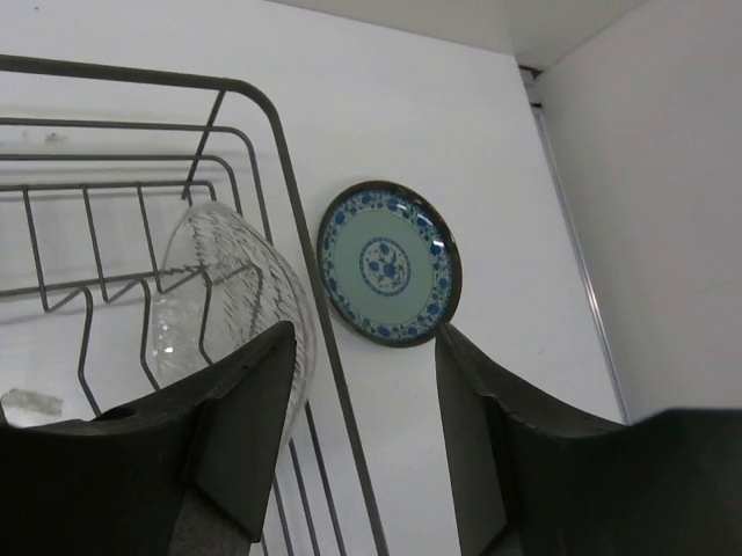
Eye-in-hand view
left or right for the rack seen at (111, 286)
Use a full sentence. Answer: The side of the gripper that the rack seen at (111, 286) is on is the left.
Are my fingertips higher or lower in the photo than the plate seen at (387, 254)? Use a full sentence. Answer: The fingertips are lower in the photo.
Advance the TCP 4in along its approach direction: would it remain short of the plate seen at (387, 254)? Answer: yes
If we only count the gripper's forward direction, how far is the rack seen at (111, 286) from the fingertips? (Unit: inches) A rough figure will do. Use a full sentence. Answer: Measured along the approach axis, the fingertips are short of the rack seen at (111, 286) by 4in.
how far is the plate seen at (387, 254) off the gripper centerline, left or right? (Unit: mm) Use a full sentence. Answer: The TCP must translate sideways to align with the plate seen at (387, 254), by 10mm to the right.
